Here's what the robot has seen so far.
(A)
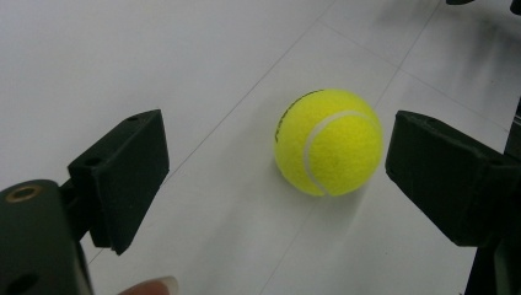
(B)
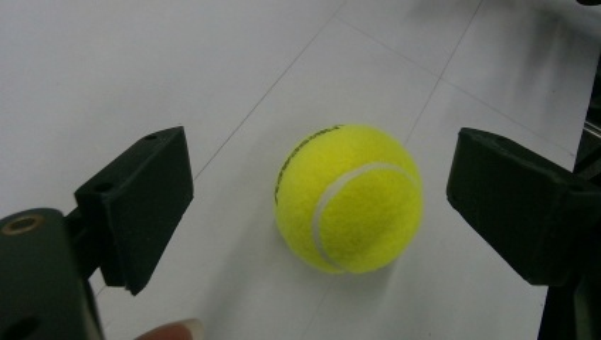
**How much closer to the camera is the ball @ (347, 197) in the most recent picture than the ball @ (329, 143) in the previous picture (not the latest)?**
2.7 centimetres.

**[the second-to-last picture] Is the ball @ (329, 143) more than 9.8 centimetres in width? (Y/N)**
N.

